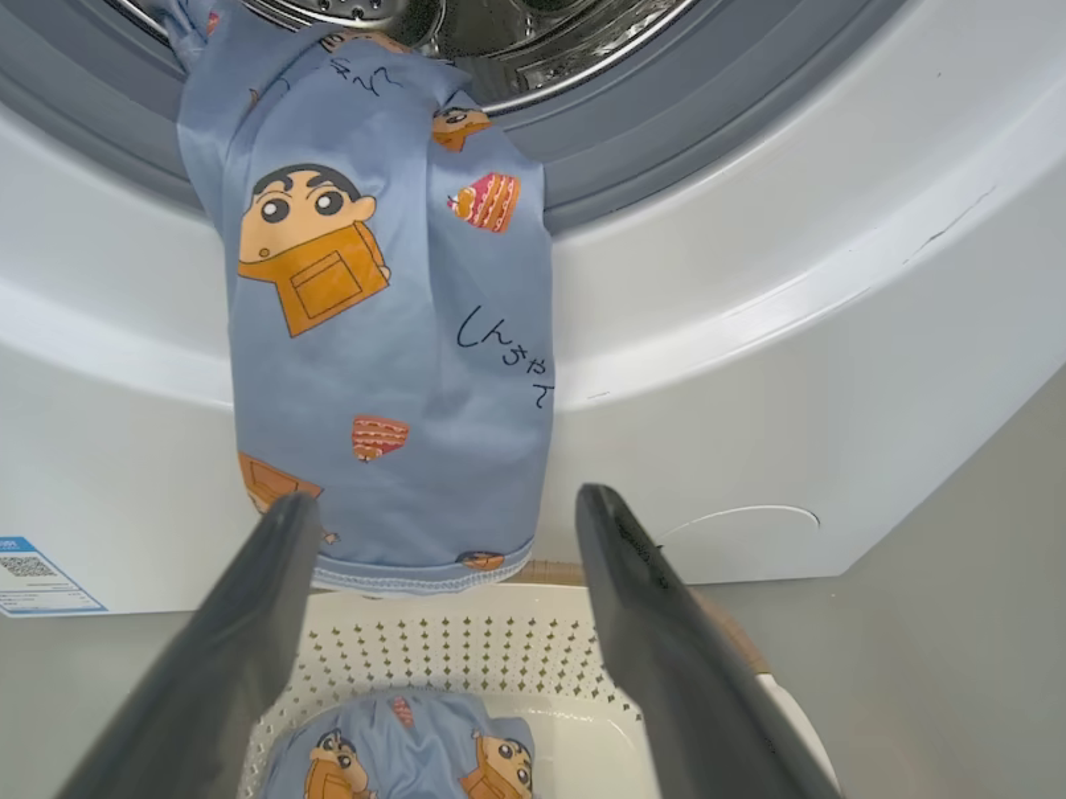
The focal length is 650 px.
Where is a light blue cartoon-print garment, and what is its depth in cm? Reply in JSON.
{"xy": [370, 193], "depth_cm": 19.9}
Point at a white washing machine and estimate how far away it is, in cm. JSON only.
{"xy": [888, 138], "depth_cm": 20.7}
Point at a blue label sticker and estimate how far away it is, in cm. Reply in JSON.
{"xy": [0, 564], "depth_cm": 35.3}
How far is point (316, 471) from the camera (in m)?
0.232
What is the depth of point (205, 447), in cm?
28.3
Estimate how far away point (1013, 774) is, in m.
0.375
